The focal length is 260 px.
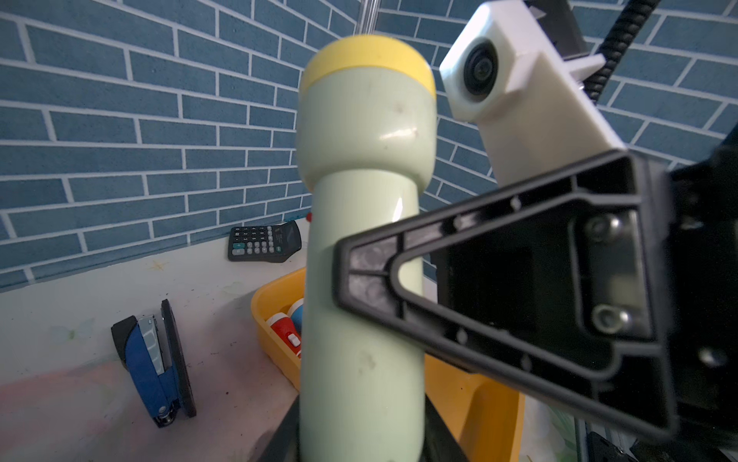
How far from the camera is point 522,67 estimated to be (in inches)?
3.69

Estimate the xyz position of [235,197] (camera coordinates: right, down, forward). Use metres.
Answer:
(-0.275, -0.101, 0.567)

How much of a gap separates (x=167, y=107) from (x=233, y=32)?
0.16m

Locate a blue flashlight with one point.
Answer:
(297, 316)

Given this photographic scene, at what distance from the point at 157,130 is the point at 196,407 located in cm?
38.6

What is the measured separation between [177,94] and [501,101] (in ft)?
1.61

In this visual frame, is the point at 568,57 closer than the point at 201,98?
Yes

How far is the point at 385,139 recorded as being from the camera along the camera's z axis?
7.1 centimetres

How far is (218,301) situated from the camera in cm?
41.8

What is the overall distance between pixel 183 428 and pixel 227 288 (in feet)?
0.69

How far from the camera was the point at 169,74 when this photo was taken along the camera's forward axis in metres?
0.39

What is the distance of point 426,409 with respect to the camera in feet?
0.27

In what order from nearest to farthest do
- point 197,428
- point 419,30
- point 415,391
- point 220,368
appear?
point 415,391 → point 197,428 → point 220,368 → point 419,30

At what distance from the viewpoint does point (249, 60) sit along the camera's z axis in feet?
1.53

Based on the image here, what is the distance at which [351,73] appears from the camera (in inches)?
2.95

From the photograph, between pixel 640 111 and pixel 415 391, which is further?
pixel 640 111

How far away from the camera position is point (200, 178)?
1.616 ft

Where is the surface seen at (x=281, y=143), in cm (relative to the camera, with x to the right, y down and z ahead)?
(-18.3, -22.2, 59.5)
